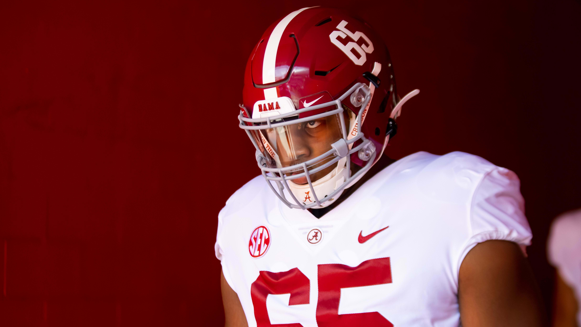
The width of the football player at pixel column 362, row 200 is 1.9 ft.
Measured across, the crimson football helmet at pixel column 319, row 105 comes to 0.9 ft.
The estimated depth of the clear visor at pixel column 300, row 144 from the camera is 4.3 ft.
